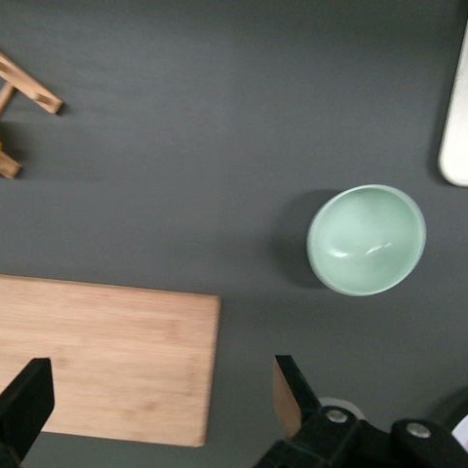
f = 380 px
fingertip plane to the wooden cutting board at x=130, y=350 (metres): 0.360
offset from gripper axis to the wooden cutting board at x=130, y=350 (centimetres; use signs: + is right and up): [-7.2, -12.9]
